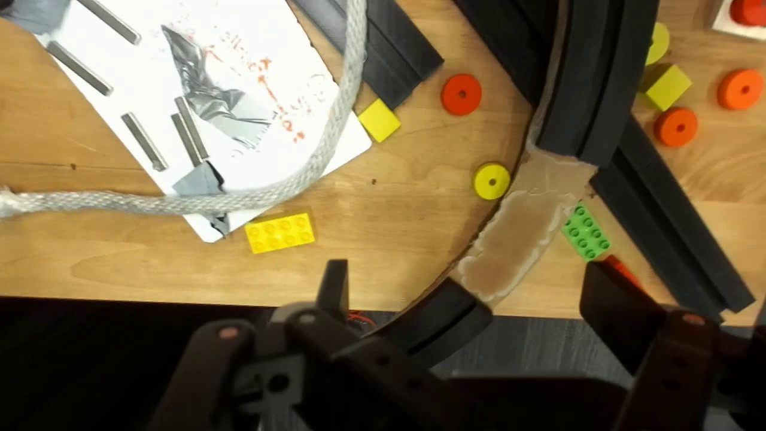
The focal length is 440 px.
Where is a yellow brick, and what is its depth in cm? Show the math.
Position in the image: (279, 231)
Edges: (248, 239), (313, 226)
Apparent size = √((313 - 248)² + (239 - 226)²) = 66 px
Real size ≈ 6.9 cm
Depth = focal length × real size / apparent size = 440 × 6.9 / 66 = 46.0 cm
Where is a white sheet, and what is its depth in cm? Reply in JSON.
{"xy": [137, 78], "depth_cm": 39.5}
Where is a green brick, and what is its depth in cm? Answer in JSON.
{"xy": [587, 231], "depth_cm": 45.9}
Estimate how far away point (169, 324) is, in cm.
55.5
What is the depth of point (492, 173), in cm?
44.3
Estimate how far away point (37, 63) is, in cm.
39.3
